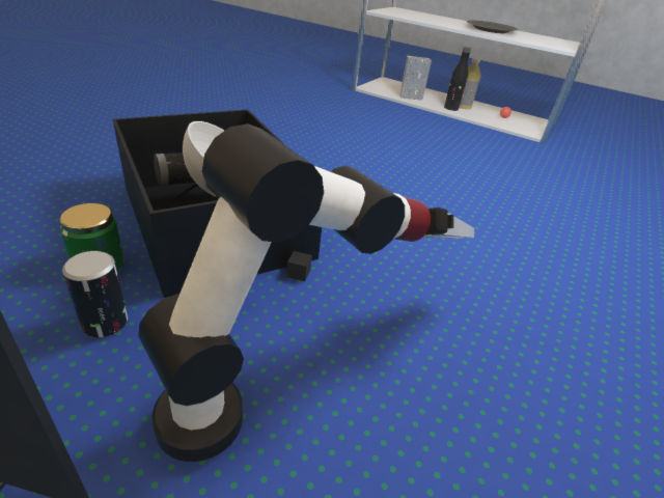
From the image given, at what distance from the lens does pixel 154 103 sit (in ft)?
4.900

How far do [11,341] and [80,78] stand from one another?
66.55 inches

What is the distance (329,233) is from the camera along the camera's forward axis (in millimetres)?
958

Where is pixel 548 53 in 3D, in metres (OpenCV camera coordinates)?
(1.234, -1.115, 2.478)

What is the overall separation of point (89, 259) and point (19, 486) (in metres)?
0.308

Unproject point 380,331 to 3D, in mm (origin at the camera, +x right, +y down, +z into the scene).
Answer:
(82, 140, 736)

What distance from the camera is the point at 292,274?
817mm

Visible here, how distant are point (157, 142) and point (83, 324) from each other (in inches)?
19.30

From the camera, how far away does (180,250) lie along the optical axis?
708mm

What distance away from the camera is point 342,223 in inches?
20.11

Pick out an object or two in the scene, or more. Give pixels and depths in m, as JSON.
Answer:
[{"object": "cube", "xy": [299, 266], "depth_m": 0.802}, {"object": "jar", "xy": [91, 231], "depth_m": 0.716}, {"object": "can", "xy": [95, 294], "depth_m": 0.611}]

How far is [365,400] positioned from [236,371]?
0.223m

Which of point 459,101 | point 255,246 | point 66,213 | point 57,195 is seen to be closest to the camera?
point 255,246

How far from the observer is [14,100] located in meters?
1.386

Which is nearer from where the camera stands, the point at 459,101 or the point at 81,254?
the point at 81,254

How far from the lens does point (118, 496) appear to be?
0.488 metres

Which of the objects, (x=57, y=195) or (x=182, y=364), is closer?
(x=182, y=364)

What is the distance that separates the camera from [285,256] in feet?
2.729
